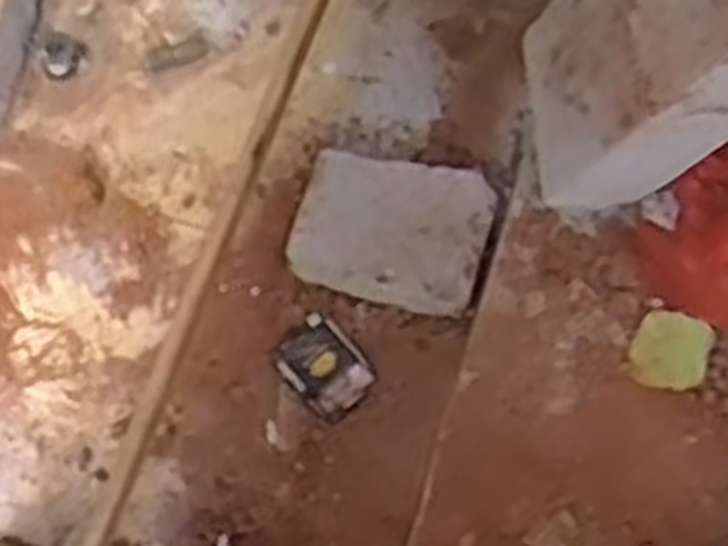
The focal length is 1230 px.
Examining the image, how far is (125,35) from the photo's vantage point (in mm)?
1443

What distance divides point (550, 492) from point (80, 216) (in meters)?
0.599

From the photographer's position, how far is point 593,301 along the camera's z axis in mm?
1266

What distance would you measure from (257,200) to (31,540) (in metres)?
0.449

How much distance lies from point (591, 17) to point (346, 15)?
1.203 feet

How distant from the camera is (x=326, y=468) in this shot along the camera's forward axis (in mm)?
1308

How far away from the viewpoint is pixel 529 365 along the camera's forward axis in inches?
49.41

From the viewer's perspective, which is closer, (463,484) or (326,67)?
(463,484)

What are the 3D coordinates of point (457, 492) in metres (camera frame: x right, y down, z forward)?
(0.092, 0.218, 1.222)

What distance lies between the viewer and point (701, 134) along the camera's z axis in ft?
3.857

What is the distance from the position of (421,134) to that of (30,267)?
470mm

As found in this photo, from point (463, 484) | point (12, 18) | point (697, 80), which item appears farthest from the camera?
point (12, 18)

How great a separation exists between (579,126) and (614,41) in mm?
102

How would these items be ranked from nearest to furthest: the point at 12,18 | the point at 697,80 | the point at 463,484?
the point at 697,80
the point at 463,484
the point at 12,18

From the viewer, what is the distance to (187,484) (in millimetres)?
1307

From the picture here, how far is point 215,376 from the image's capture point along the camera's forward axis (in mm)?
1329

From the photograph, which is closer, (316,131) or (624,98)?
(624,98)

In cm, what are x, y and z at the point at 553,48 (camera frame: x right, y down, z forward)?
(18.7, -22.2, 124.3)

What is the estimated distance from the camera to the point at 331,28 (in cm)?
142.1

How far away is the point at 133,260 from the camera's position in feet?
4.502

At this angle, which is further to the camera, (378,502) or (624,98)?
(378,502)

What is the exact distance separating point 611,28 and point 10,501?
78.1 cm

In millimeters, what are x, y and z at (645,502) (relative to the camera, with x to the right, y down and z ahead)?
(276, 226, 1223)
